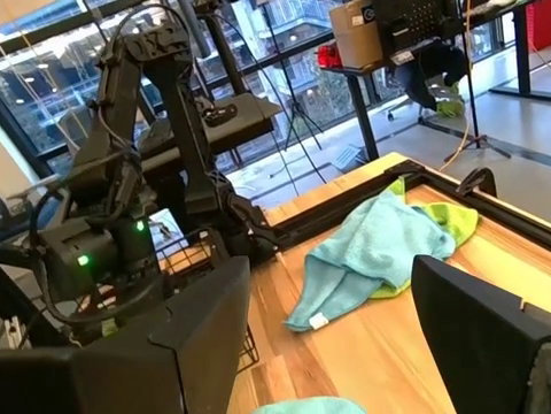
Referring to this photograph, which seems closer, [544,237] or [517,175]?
[544,237]

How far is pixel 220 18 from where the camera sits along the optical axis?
1286 mm

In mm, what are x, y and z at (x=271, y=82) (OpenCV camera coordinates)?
(-31, -1178, 3525)

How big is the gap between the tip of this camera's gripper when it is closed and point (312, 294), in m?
0.443

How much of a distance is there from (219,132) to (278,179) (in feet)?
7.047

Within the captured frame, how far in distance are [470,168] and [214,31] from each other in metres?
1.801

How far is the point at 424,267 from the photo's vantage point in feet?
0.312

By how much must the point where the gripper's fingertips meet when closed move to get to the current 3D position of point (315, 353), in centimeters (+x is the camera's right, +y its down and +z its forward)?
(3.1, 16.2, 34.8)

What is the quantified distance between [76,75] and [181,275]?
3184 millimetres

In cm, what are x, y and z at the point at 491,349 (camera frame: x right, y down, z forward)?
(4.0, 2.7, 6.6)

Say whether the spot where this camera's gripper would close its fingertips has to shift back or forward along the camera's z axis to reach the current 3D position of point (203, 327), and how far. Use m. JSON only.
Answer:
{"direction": "back", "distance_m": 0.039}

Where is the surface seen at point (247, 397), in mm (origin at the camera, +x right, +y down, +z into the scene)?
(-32, 224, 440)

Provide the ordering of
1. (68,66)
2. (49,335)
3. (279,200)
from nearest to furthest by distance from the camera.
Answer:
(49,335) < (279,200) < (68,66)

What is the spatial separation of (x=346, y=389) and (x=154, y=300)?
23.9cm

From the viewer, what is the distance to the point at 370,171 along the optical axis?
0.803 metres

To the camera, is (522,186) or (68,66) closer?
(522,186)

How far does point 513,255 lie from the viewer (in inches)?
18.26

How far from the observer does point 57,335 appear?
0.657 metres

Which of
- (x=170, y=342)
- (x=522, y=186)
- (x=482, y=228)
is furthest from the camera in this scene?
(x=522, y=186)

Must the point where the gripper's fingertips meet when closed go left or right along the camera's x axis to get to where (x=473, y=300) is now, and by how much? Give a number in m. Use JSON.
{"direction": "right", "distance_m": 0.022}

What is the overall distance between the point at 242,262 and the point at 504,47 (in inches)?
177.83

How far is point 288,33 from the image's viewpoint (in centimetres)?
341.7

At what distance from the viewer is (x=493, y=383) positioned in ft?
0.218

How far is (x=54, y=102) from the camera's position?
328.9 cm

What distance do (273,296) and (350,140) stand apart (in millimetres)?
2905

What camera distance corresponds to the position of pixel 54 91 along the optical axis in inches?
128.12

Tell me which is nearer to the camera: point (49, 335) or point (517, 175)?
point (49, 335)
